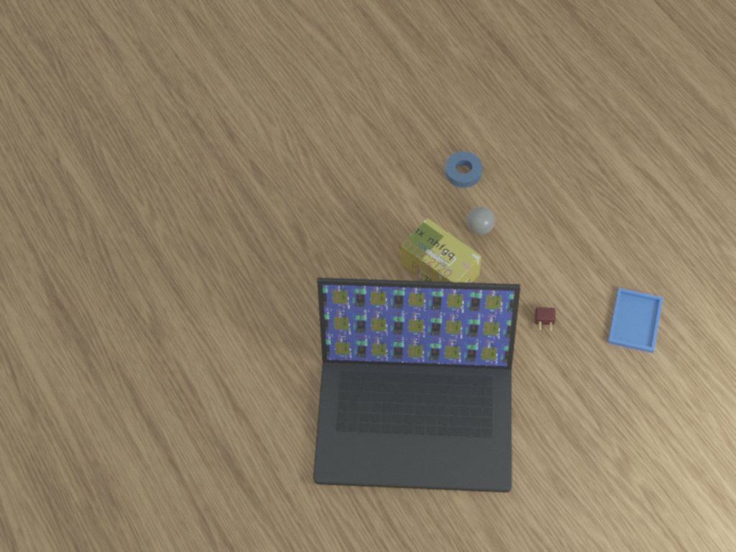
the spot at 181,418 depth (from camera)	2.0 metres
the spot at 445,413 depth from viewpoint	2.0 metres
the tray at pixel 635,320 z-depth	2.1 metres
the spot at 337,0 distance from viewpoint	2.4 metres
viewer distance to the plug at pixel 545,317	2.0 metres
